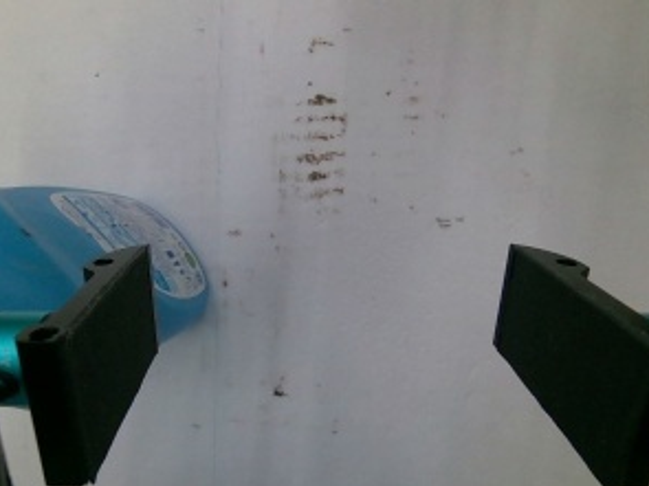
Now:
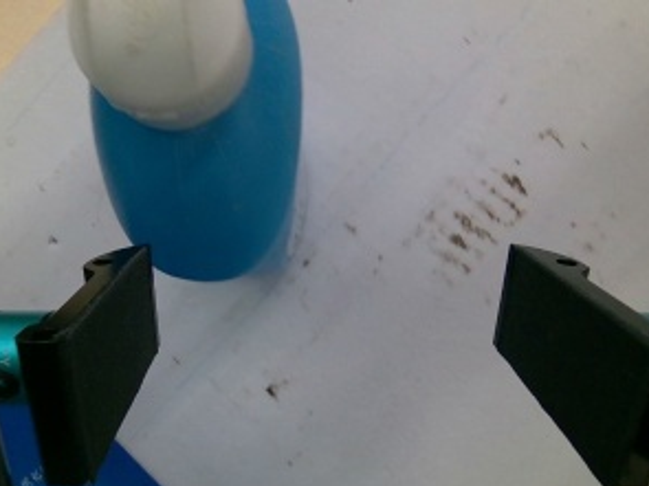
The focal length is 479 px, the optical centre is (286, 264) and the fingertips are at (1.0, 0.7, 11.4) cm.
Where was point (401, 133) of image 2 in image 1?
[211, 135]
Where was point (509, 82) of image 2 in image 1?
[256, 30]
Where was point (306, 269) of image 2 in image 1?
[228, 287]
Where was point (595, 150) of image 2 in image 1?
[356, 27]
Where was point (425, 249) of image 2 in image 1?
[298, 202]
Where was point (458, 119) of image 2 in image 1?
[243, 90]
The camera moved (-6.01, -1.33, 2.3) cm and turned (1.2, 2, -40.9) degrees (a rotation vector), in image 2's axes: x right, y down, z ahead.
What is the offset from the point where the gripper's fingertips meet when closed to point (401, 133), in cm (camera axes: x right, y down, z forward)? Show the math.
In image 1: (211, 135)
Lens distortion: small
Corrected for the turn = (211, 135) rotated by (-1.2, -2, 40.9) degrees = (295, 121)
Disparity in x = 295 - 401 = -106 px
Pixels from centre = 295 - 286 = 9 px
Depth = (focal length · move right - pixels from centre · move ahead) / disparity = (479 · (-6.01) - 9 · 2.3) / (-106) = (-2878.79 - 20.7) / (-106) = -2899.49 / (-106) = 27.4 cm
Right of the camera = (x - centre x) · depth / focal length = (401 - 286) · 27.4 / 479 = 6.6 cm
Down from the camera = (y - centre y) · depth / focal length = (133 - 264) · 27.4 / 479 = -7.5 cm
Offset = (right, down, depth) - fingertips = (6.6, -7.5, 27.4) - (1.0, 0.7, 11.4) = (5.6, -8.2, 16.0) cm
If I closed now, would that point be between the fingertips? no
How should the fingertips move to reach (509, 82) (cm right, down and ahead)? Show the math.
In image 1: (256, 30)
Lens distortion: small
Corrected for the turn = (256, 30) rotated by (-1.2, -2, 40.9) degrees = (396, 73)
Disparity in x = 396 - 509 = -113 px
Pixels from centre = 396 - 286 = 110 px
Depth = (focal length · move right - pixels from centre · move ahead) / disparity = (479 · (-6.01) - 110 · 2.3) / (-113) = (-2878.79 - 253) / (-113) = -3131.79 / (-113) = 27.7 cm
Right of the camera = (x - centre x) · depth / focal length = (509 - 286) · 27.7 / 479 = 12.9 cm
Down from the camera = (y - centre y) · depth / focal length = (82 - 264) · 27.7 / 479 = -10.5 cm
Offset = (right, down, depth) - fingertips = (12.9, -10.5, 27.7) - (1.0, 0.7, 11.4) = (11.9, -11.2, 16.3) cm
If I closed now, would that point be between the fingertips? no
